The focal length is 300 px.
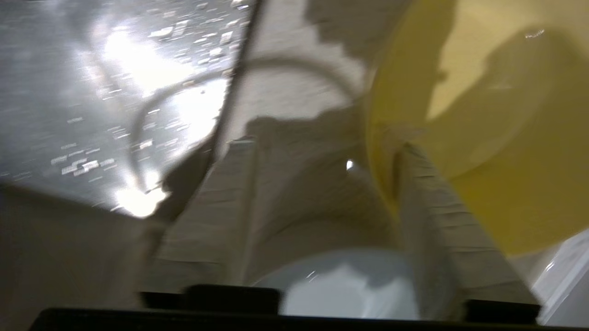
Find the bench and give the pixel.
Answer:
[295, 77]

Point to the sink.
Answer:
(92,92)

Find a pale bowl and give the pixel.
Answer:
(340, 285)

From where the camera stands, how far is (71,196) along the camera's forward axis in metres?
0.380
